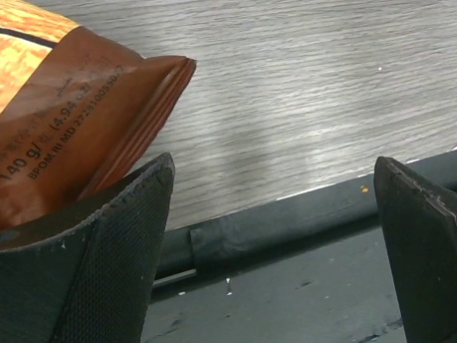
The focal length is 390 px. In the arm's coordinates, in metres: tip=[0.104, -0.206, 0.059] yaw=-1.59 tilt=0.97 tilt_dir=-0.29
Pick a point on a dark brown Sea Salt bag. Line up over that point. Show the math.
Dark brown Sea Salt bag: at (68, 107)
Spot straight below the gripper: (242, 160)
Offset right in the image ≈ -0.069 m
Offset up in the image ≈ 0.021 m
Image right, in the arm's axes = (cos(yaw), sin(yaw)) = (cos(-1.59), sin(-1.59)) = (-0.019, -1.000)
Image up, in the arm's axes = (-sin(yaw), cos(yaw)) = (1.000, -0.019)
Move = offset right · image right + offset up · image up = -0.069 · (-0.019, -1.000) + 0.021 · (1.000, -0.019) = (0.022, 0.069) m
Target = tip + move = (0.104, -0.206) + (0.022, 0.069) = (0.126, -0.137) m
Distance to move = √(0.022² + 0.069²) = 0.072 m
Lined up to begin with (within 0.02 m)? 0.072 ≥ 0.02, so no
